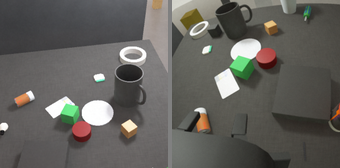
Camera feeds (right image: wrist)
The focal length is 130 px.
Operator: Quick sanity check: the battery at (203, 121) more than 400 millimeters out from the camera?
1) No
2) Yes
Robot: 1) No
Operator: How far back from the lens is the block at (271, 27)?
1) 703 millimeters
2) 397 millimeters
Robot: 2) 397 millimeters
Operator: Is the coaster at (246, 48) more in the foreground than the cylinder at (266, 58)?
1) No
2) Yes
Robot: 1) No
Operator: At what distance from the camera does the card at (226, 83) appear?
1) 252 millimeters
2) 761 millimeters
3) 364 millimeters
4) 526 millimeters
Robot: 3) 364 millimeters
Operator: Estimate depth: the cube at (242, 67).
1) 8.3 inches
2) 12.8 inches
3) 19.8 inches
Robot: 2) 12.8 inches
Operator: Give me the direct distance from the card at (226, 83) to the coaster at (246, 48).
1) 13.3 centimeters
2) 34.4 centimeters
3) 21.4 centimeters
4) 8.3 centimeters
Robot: 1) 13.3 centimeters
